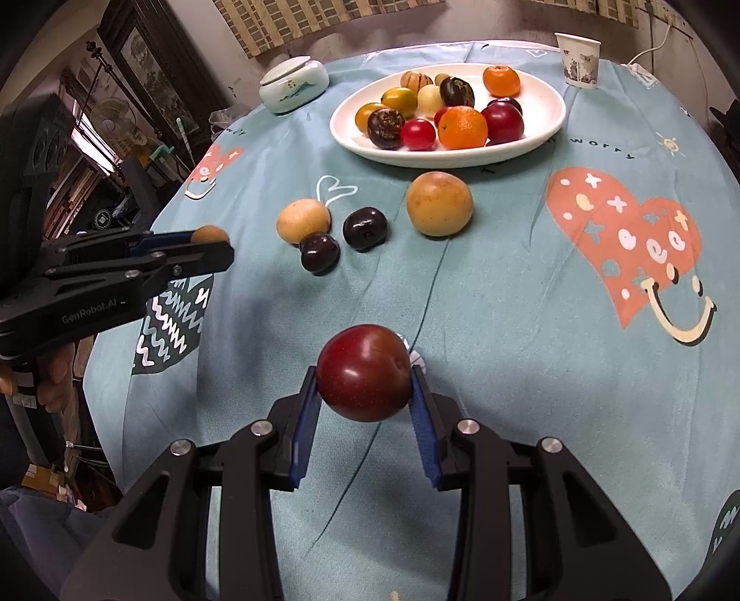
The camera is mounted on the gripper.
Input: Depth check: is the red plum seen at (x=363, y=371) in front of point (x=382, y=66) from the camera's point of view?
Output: yes
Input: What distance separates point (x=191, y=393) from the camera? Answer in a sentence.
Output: It's about 7.8 inches away.
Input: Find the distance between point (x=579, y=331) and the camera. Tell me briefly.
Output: Around 5.1 inches.
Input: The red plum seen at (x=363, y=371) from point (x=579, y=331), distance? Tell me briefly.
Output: Looks like 5.0 inches.
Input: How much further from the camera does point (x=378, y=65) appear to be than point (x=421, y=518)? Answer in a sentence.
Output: The gap is 11.9 inches.
